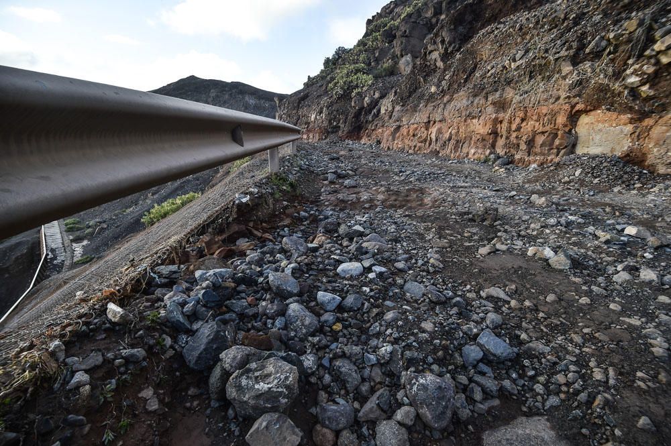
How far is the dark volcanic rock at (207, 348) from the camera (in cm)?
147.4
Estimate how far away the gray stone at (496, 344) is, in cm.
165.3
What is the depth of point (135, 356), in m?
1.356
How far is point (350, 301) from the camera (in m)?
1.938
